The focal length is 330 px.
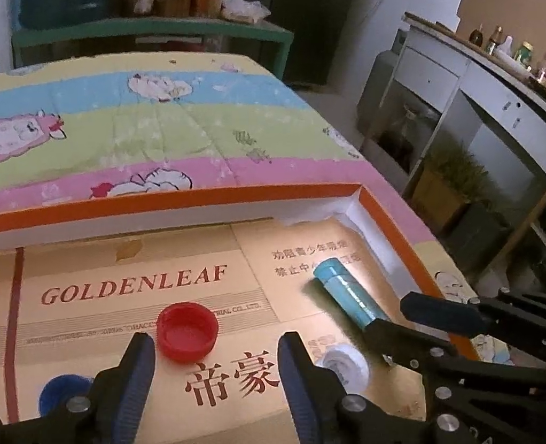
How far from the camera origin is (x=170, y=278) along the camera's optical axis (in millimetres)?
184

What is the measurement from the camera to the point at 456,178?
117.7 cm

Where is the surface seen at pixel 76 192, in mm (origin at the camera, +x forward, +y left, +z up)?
(216, 147, 26)

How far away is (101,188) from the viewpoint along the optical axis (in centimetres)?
22.6

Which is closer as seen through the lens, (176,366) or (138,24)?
(176,366)

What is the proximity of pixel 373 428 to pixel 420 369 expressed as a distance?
85 millimetres

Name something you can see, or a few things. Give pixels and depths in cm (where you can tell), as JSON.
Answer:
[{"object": "gold printed cardboard sheet", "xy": [137, 289], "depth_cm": 17.2}, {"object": "round red plastic bottle cap", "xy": [188, 330], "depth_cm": 15.2}, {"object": "striped cartoon-sheep quilt", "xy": [137, 123], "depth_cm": 30.9}, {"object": "shallow orange-rimmed tray", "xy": [164, 200], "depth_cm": 19.6}, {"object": "blue bottle cap", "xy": [62, 393]}]

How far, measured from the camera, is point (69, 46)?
42.79 inches

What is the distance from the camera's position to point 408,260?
8.94 inches

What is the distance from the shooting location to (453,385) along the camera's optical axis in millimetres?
107

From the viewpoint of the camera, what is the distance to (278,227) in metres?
0.24

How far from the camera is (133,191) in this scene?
23.4cm

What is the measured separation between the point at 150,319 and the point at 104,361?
3.5cm

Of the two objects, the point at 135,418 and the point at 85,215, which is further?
the point at 85,215

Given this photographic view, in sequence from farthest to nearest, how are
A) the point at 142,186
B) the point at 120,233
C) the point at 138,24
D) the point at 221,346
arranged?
the point at 138,24 → the point at 142,186 → the point at 120,233 → the point at 221,346

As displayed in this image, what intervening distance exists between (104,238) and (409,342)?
189mm

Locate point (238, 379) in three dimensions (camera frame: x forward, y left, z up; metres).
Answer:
(0.149, 0.016, -0.077)

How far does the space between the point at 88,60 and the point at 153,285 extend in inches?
18.69
